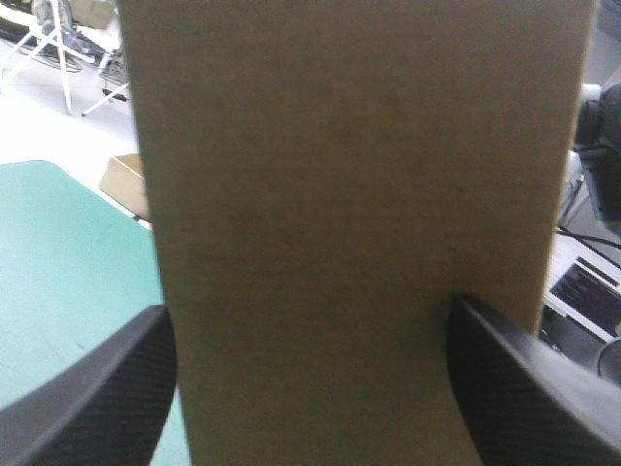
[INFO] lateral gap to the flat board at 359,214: right: 0.01 m
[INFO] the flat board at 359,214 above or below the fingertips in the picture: above
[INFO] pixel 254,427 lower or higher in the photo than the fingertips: lower
